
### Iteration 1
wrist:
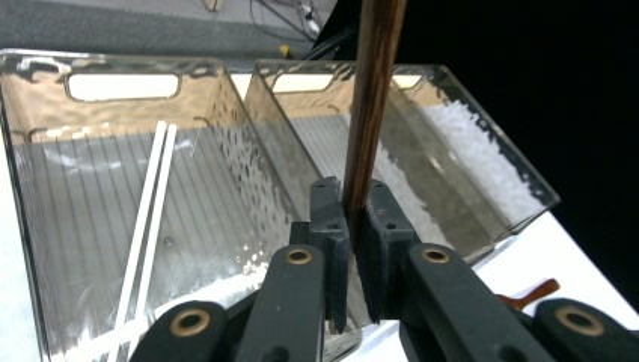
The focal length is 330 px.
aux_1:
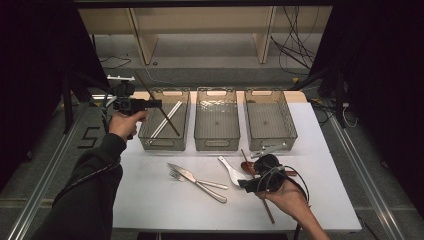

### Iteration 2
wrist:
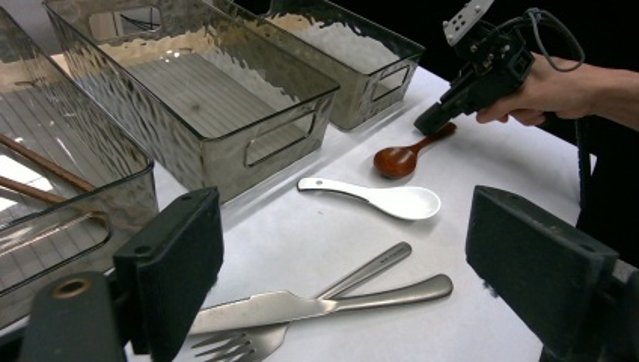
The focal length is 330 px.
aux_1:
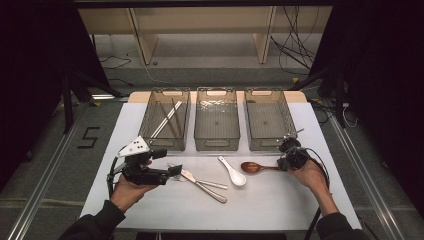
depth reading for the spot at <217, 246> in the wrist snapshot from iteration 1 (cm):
28
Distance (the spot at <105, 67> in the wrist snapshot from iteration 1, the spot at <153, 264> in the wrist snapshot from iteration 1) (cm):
16
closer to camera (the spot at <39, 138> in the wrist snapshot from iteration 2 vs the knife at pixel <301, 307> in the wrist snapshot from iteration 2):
knife at pixel <301, 307> in the wrist snapshot from iteration 2
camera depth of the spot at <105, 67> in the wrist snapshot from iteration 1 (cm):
25
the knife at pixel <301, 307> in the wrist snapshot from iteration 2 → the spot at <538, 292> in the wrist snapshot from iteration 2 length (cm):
17
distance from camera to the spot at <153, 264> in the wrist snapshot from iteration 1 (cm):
25
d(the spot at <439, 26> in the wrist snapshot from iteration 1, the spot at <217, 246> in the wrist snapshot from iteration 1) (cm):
108
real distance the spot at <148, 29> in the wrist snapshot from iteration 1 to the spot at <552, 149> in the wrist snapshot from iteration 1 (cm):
151
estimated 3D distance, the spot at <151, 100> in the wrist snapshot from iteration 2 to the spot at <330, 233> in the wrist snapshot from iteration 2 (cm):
18
